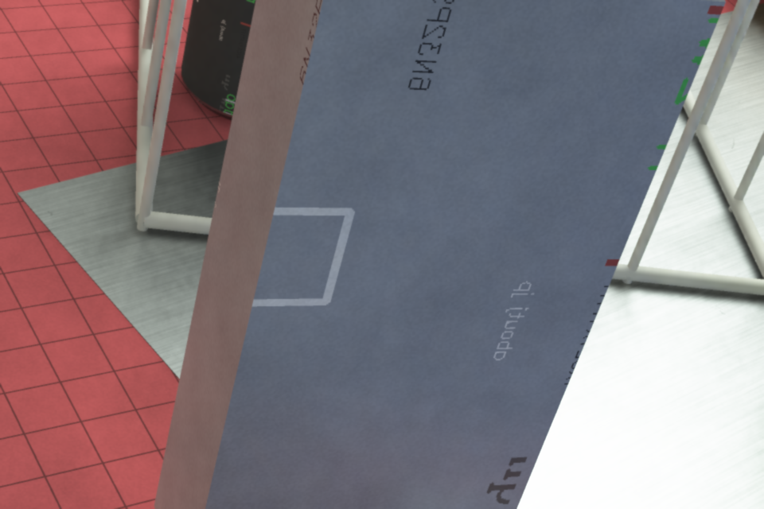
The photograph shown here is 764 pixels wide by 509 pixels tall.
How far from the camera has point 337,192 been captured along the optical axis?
0.30 metres

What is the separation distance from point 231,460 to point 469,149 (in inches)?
3.66

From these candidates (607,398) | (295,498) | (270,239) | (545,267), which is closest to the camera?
(270,239)

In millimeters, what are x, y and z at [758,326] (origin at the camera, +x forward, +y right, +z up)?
(529, 129, -25)

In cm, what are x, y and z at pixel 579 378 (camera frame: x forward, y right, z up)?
(48.6, 6.2, -3.9)

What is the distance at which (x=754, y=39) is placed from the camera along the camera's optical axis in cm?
70.1

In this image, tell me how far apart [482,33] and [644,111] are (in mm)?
43

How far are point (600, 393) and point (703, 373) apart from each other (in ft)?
0.14

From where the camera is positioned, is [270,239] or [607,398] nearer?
[270,239]

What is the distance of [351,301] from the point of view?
1.062ft

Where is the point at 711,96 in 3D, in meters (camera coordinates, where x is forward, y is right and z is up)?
(0.610, 0.130, 0.062)

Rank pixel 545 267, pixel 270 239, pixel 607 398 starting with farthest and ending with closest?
pixel 607 398
pixel 545 267
pixel 270 239

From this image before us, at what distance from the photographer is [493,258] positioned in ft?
1.07

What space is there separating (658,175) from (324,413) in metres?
0.28

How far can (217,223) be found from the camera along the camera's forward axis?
0.34 metres

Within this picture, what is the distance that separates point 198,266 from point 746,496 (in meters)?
0.18

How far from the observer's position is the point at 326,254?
1.027 feet

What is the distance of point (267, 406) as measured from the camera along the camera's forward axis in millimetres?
337

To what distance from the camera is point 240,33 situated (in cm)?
52.9

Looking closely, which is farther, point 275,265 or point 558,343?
point 558,343

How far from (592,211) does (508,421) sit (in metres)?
0.06

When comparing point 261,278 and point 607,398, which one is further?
point 607,398

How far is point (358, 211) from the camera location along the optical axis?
0.31 m
